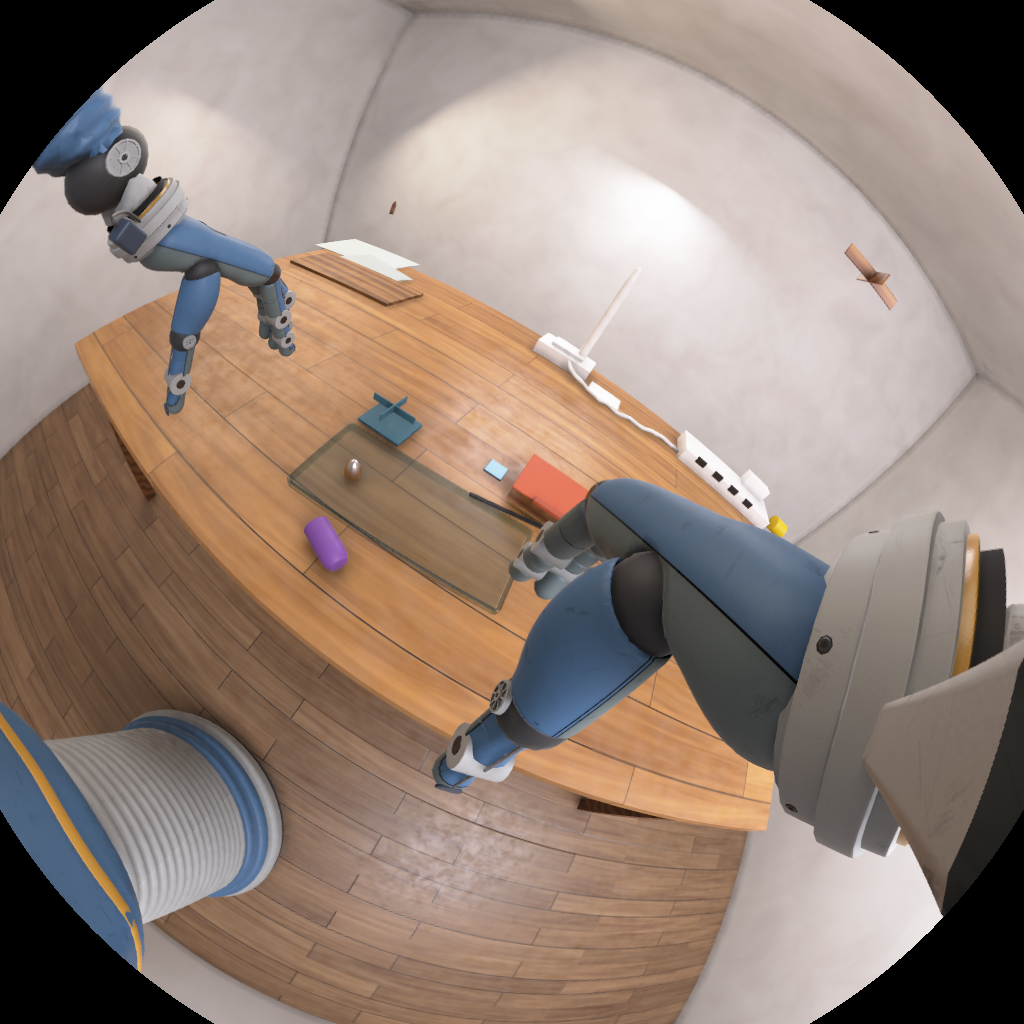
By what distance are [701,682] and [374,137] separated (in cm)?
327.6

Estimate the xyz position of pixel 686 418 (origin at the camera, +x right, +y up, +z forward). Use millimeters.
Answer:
(1162, 623, 2128)

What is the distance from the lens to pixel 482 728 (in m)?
0.153

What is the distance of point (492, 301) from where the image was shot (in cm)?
212.3

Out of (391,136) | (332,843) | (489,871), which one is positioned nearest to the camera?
(332,843)

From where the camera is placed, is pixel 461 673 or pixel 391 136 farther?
pixel 391 136

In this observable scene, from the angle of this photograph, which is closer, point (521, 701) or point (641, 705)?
point (521, 701)

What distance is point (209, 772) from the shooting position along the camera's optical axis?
46.1cm

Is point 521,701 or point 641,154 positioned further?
point 641,154

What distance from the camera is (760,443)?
198.4 cm

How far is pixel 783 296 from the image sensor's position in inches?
53.69

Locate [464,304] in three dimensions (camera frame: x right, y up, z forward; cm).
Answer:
(-18.9, 82.4, 124.5)

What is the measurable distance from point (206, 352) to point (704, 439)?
8.526 ft

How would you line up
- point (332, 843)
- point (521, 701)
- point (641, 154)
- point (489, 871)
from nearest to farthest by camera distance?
point (521, 701) < point (332, 843) < point (489, 871) < point (641, 154)

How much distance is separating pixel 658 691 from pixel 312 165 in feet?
11.288

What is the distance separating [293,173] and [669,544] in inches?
122.71

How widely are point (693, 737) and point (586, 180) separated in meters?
2.506

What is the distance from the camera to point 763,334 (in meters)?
1.566

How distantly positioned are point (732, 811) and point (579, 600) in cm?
84.6

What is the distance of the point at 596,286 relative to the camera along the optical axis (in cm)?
182.3

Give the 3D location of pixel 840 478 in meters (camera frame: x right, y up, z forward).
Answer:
(2.380, 0.243, 1.803)

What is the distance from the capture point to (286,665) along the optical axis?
0.947 metres

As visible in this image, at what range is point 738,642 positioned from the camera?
0.067 metres
